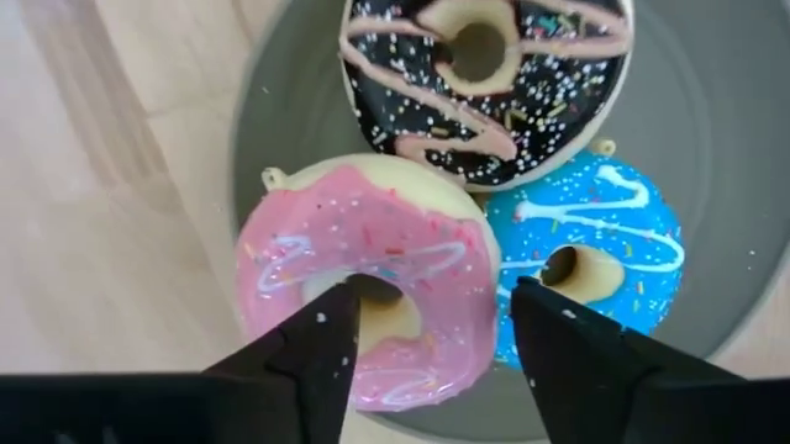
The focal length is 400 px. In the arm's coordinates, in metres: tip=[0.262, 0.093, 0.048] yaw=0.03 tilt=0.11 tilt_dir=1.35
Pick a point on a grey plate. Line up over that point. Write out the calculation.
Grey plate: at (721, 135)
Going straight down, the gripper lands at: (435, 291)
Offset right in the image ~ 0.119 m
Offset up in the image ~ 0.039 m
Image right, in the arm's axes = (cos(yaw), sin(yaw)) = (cos(0.03), sin(0.03)) = (1.000, 0.030)
Image up, in the arm's axes = (-sin(yaw), cos(yaw)) = (-0.030, 1.000)
Move = offset right * image right + offset up * image up = 0.119 * (1.000, 0.030) + 0.039 * (-0.030, 1.000) = (0.118, 0.043) m
Goal = tip + move = (0.262, 0.093) + (0.118, 0.043) = (0.380, 0.136) m
Distance to move = sqrt(0.118**2 + 0.043**2) = 0.126 m
Lined up to begin with (within 0.02 m)? 0.126 >= 0.02, so no
